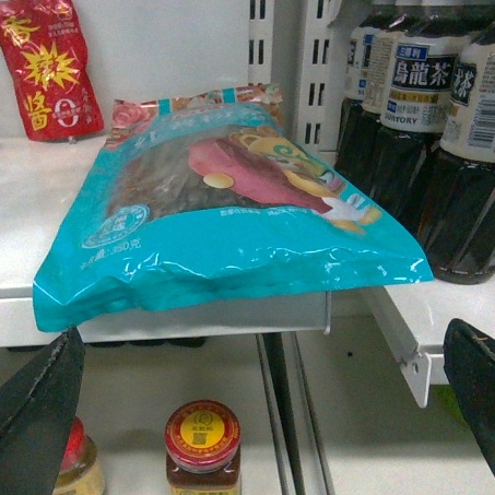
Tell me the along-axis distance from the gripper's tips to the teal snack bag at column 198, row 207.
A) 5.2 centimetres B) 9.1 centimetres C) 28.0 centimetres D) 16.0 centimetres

D

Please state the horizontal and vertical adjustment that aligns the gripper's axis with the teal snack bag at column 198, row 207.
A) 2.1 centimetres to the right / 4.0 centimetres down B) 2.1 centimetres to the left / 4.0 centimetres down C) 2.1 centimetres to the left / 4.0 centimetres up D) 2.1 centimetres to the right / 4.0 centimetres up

B

